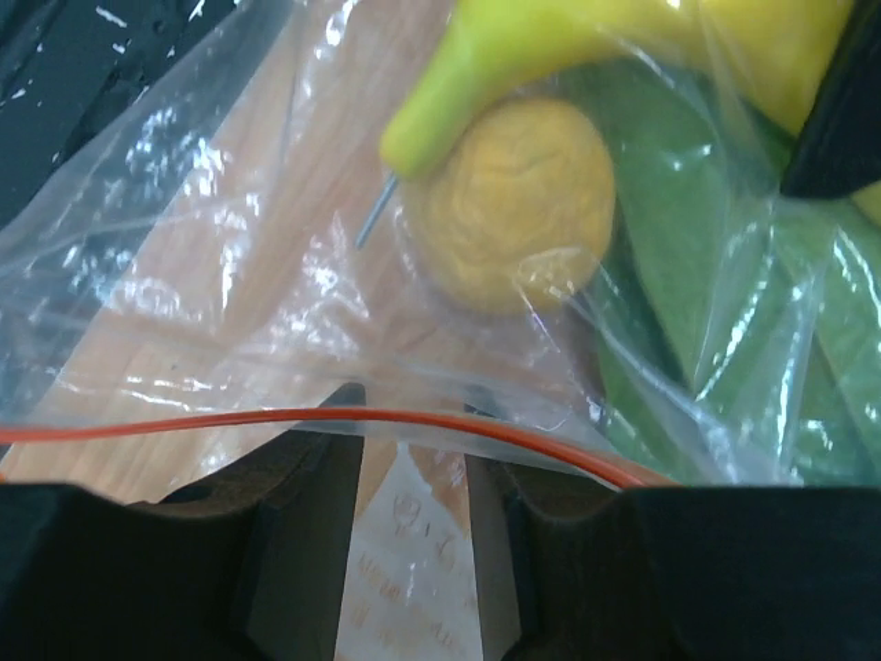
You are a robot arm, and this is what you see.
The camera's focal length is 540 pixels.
Counting everything to the gripper's right as seen by the camera, is the green leaf @ x=744, y=317 one of the things counted?
Answer:
Yes
If a reach ended at the small yellow fruit @ x=516, y=207 instead of the green leaf @ x=744, y=317, which way must the arm go to fix it, left or right?
Answer:
Right
Does the right side of the frame lie nearer to the orange-red zip strip @ x=167, y=426 than the left side does?
Answer:
No
If the orange-red zip strip @ x=167, y=426 were stacked directly on top of the small yellow fruit @ x=516, y=207, which way would the orange-red zip strip @ x=167, y=426 have to shift sideways in the image: left or right?
Answer:
Right
